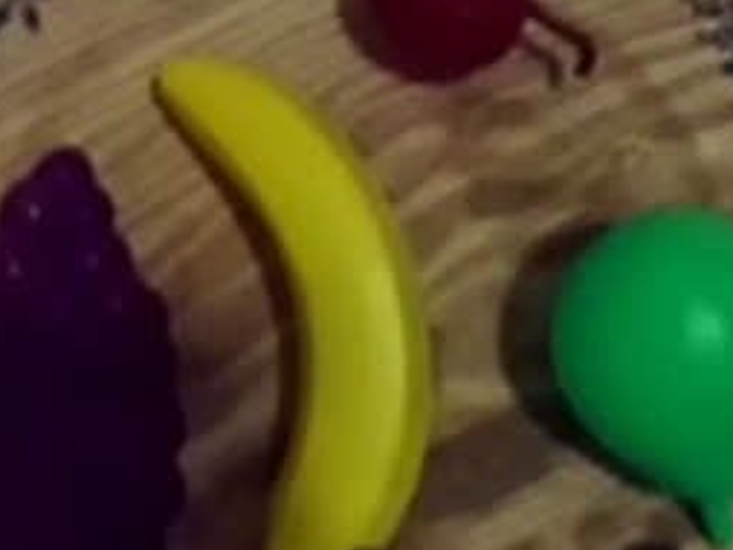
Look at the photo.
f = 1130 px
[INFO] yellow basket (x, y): not found
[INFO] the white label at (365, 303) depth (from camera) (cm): no white label in view
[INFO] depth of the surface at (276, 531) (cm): 29.3
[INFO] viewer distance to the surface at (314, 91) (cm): 33.5
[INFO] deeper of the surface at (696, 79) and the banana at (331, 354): surface at (696, 79)
